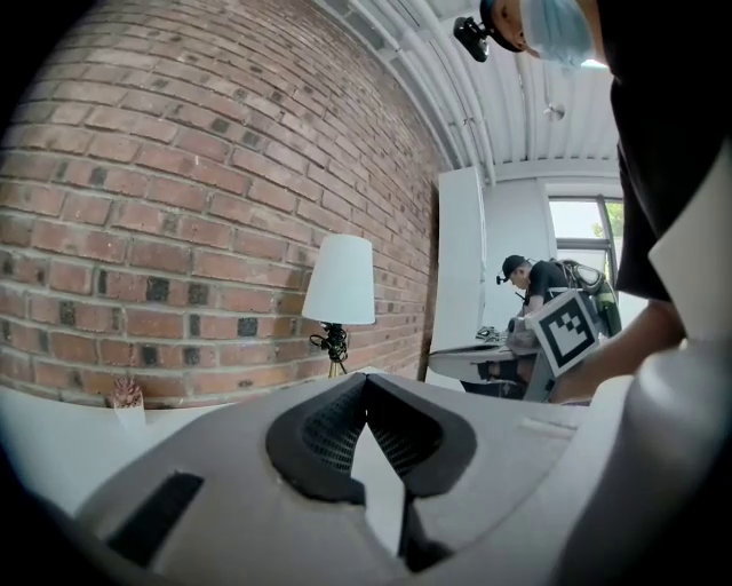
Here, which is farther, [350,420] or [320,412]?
[350,420]

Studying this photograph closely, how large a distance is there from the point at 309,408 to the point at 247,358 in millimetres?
354

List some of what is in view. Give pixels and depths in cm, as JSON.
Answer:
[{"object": "lamp", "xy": [340, 282], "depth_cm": 32.2}]

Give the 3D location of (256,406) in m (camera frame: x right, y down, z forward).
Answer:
(-0.049, 0.052, 0.061)

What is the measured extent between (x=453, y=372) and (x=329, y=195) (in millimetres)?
511

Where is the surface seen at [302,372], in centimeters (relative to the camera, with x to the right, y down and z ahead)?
(-17.1, 21.8, 42.0)

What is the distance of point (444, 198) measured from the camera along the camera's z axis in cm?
102.8

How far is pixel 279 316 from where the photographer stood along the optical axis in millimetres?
373

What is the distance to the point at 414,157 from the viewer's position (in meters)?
0.894

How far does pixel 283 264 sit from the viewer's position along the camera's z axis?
373 millimetres

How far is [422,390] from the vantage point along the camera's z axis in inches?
3.20

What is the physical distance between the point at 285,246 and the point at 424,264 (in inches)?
32.83

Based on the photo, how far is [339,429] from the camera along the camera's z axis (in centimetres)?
7.6

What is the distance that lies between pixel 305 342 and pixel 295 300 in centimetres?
11.7

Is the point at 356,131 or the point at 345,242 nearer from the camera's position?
the point at 345,242

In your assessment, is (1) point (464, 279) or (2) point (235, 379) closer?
(2) point (235, 379)

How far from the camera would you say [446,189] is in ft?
3.361

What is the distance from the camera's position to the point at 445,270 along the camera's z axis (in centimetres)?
98.0
